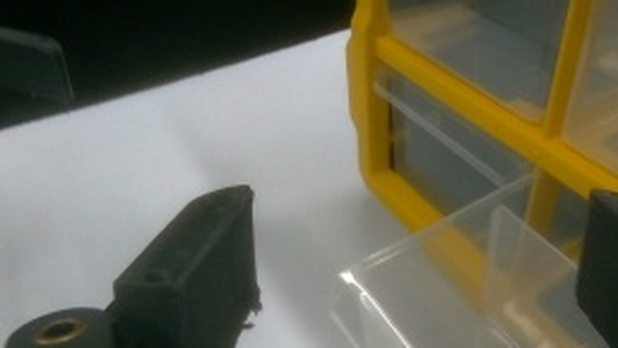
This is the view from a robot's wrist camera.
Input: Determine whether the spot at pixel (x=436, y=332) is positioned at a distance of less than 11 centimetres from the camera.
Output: No
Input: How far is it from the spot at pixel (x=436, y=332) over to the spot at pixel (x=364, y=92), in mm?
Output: 143
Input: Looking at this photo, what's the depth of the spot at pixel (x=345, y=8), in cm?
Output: 57.0
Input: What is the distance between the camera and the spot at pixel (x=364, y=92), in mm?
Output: 306
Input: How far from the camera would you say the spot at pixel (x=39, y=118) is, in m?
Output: 0.484
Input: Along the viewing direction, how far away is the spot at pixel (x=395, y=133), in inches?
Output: 12.7
